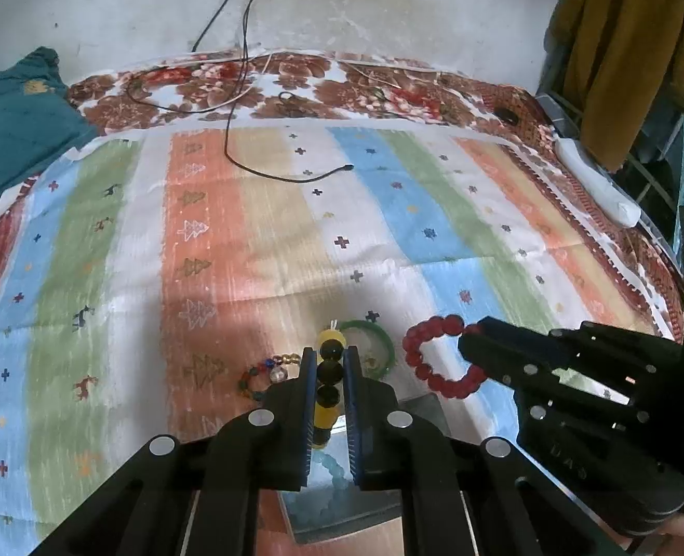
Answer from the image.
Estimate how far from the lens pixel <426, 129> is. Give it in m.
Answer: 0.726
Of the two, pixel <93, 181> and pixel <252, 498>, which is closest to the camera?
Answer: pixel <252, 498>
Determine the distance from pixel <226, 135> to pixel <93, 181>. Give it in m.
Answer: 0.260
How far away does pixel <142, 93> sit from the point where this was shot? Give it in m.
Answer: 0.573
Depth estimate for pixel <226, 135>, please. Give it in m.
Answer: 0.529
